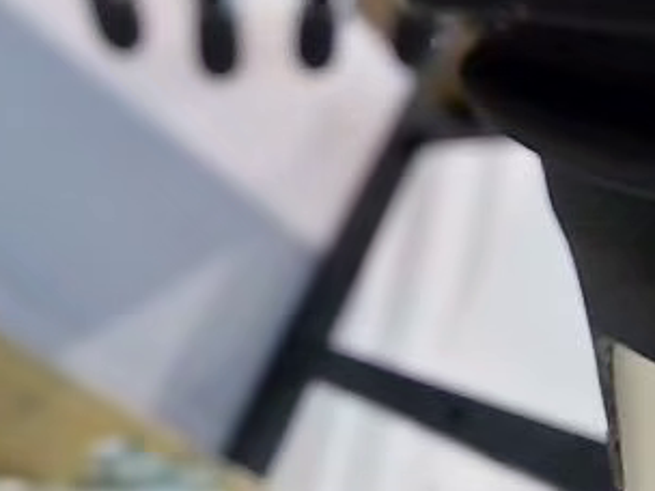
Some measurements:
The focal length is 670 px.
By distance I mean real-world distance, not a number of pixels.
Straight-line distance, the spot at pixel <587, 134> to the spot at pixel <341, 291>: 405 mm.
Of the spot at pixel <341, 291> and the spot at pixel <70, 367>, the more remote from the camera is the spot at pixel <341, 291>.
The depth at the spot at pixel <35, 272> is 386 mm.
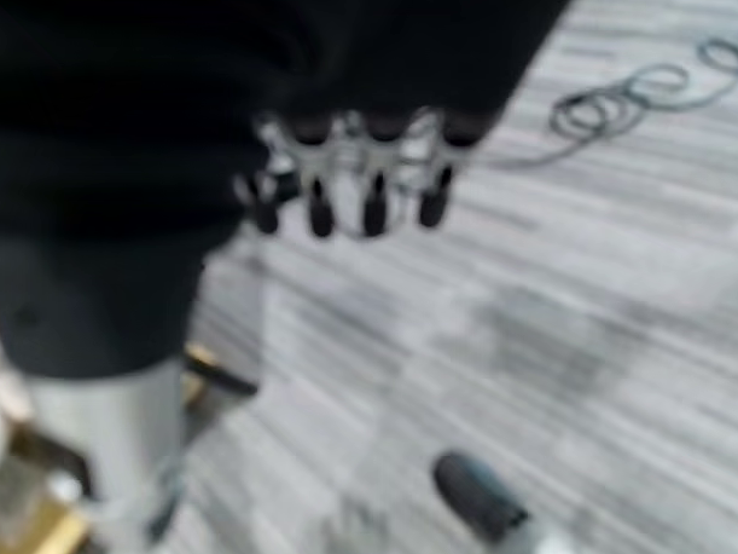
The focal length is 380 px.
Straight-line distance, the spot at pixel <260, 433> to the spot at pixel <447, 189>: 588 mm.
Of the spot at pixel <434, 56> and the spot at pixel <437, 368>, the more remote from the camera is the spot at pixel <437, 368>.
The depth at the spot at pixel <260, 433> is 628 mm.
